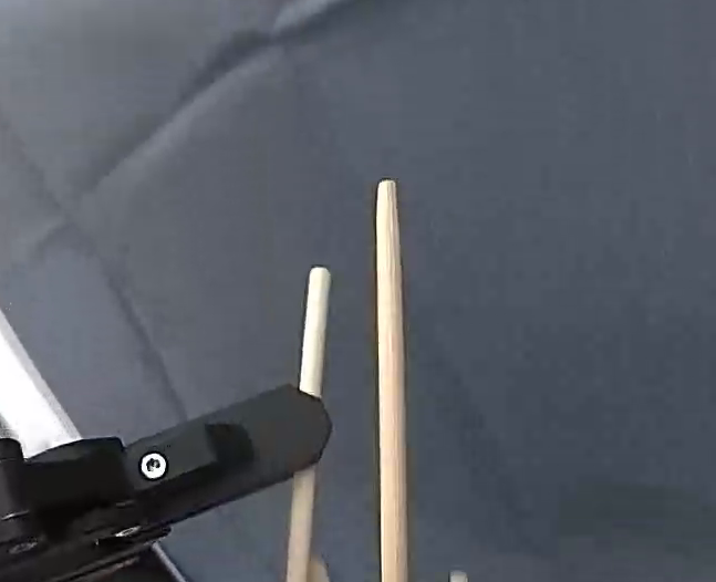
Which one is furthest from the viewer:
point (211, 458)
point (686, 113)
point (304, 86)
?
point (304, 86)

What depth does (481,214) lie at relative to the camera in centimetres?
21.3

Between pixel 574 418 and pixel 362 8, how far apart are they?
155mm

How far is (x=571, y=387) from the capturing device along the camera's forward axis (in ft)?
0.733

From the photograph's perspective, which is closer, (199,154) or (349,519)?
(199,154)

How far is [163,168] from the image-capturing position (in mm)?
289

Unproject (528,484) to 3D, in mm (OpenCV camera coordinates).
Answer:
(68, 75, 257)

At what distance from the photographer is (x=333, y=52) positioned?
0.214 m

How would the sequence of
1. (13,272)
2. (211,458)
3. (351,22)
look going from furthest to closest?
(13,272), (351,22), (211,458)

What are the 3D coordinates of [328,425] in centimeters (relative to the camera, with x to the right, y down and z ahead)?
(-0.7, 3.0, 15.0)

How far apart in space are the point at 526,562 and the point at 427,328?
0.401 feet

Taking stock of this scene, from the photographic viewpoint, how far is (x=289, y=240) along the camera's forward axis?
267 millimetres

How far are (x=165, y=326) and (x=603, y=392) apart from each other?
22.9 cm

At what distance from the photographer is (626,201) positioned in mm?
183

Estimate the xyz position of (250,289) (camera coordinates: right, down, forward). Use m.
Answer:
(-0.047, -0.001, 0.295)

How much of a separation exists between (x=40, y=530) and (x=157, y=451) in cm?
3.0

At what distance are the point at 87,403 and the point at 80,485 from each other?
389 millimetres

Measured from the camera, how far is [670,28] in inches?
6.02

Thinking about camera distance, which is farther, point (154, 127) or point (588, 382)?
point (154, 127)

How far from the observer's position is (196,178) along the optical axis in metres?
0.279

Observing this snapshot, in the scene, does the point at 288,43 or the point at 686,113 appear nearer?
the point at 686,113

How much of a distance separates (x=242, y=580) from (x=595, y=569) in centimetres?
29.7

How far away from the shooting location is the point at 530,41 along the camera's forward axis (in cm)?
17.7
